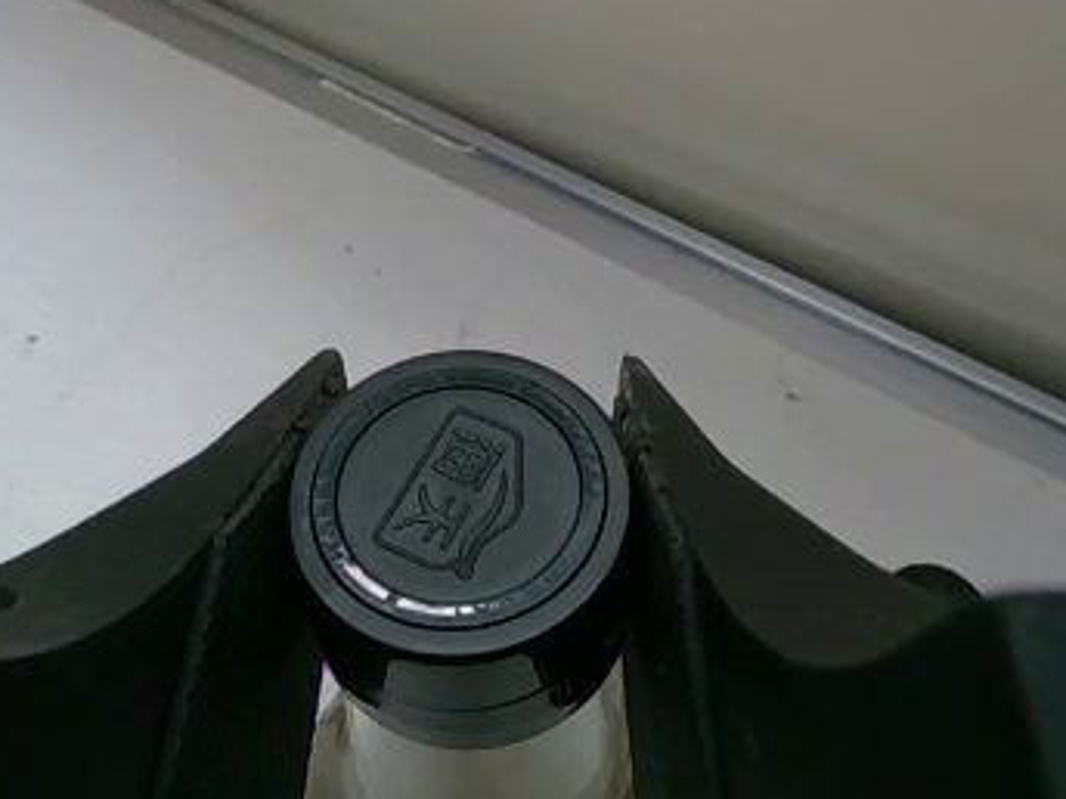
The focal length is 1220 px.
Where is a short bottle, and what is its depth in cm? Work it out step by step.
Position in the image: (457, 509)
Opposite edges: (330, 662), (618, 662)
Size in the image = 618 - 330 = 288 px
Physical size ~ 2.6 cm
Depth = focal length * physical size / size in the image = 1220 * 2.6 / 288 = 11.0 cm
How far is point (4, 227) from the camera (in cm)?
53.1
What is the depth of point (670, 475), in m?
0.104
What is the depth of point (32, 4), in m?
0.635
